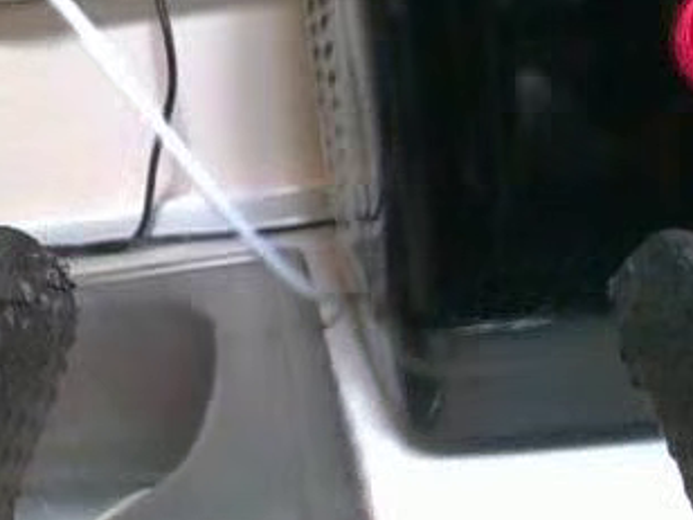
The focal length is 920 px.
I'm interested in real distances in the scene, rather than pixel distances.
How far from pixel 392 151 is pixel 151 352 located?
0.312 metres

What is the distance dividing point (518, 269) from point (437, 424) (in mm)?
62

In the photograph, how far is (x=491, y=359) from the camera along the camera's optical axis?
0.306 m

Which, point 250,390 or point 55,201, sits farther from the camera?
point 55,201

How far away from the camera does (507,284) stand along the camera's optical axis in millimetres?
322

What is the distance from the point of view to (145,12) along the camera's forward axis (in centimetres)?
62.6

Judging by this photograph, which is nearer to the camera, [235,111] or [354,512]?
[354,512]

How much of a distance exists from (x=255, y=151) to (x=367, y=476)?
37.2 cm

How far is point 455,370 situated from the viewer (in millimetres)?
308

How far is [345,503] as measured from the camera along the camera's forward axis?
0.302 meters

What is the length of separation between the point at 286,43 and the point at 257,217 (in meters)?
0.127

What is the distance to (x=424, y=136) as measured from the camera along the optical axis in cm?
30.5

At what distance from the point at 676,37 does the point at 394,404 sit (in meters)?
0.166

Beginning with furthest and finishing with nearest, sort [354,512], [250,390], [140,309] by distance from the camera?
[140,309] → [250,390] → [354,512]

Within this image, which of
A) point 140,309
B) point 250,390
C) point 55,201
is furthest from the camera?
point 55,201

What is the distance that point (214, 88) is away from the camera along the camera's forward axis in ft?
2.107

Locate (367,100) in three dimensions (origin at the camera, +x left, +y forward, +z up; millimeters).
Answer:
(-7, 307, 54)

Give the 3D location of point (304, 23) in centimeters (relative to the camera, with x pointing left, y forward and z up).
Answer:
(3.0, 63.4, 16.6)

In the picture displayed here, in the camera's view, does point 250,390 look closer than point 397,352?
No

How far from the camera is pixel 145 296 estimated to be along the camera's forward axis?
57.0 cm

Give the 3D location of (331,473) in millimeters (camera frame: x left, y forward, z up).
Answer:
(6, 324, -76)

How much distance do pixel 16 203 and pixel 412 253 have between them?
17.41 inches

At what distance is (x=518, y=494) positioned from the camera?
1.006ft
